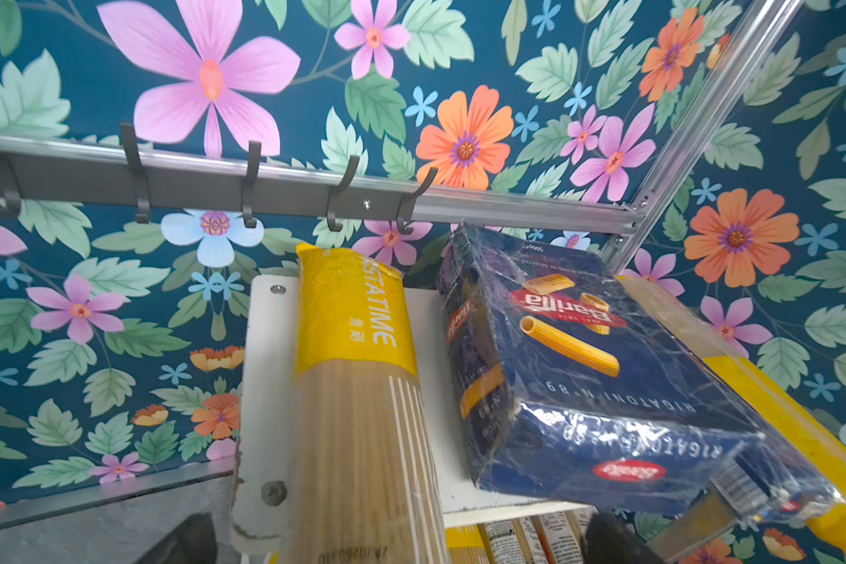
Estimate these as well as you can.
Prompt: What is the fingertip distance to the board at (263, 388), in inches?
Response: Straight-line range from the fingertips to the board at (263, 388): 6.3 inches.

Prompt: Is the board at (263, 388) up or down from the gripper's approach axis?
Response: In the tool frame, the vertical direction toward the board at (263, 388) is down.

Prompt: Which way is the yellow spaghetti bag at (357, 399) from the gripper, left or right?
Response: Compared with the jaws, the yellow spaghetti bag at (357, 399) is off to the left.

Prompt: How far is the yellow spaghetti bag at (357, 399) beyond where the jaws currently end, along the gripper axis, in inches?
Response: In the pointing direction, the distance still to close between the jaws and the yellow spaghetti bag at (357, 399) is 3.8 inches.

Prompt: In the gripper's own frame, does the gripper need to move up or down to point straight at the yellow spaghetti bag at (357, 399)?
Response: In the gripper frame, pointing straight at the yellow spaghetti bag at (357, 399) requires the gripper to move down.

